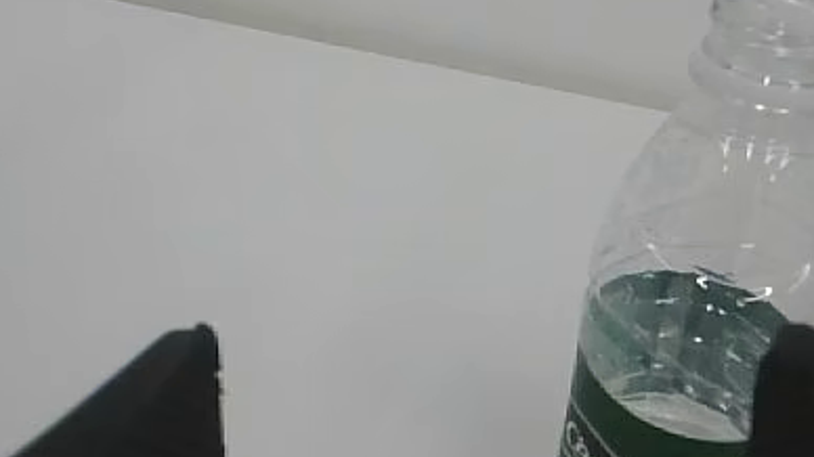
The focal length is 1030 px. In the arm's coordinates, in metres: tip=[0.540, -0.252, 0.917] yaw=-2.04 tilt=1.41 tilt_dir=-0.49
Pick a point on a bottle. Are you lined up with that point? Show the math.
Bottle: at (710, 378)
Going straight down, the gripper lands: below the image
Offset right in the image ≈ 0.059 m
Offset up in the image ≈ 0.069 m
Image right, in the arm's axes = (cos(yaw), sin(yaw)) = (cos(-2.04), sin(-2.04)) = (-0.452, -0.892)
Image up, in the arm's axes = (-sin(yaw), cos(yaw)) = (0.892, -0.452)
Move = offset right × image right + offset up × image up = 0.059 × (-0.452, -0.892) + 0.069 × (0.892, -0.452) = (0.035, -0.084) m
Target = tip + move = (0.540, -0.252) + (0.035, -0.084) = (0.575, -0.336) m
Distance to move = √(0.035² + (-0.084)²) = 0.091 m
Lined up (within 0.02 m)? 0.091 ≥ 0.02, so no
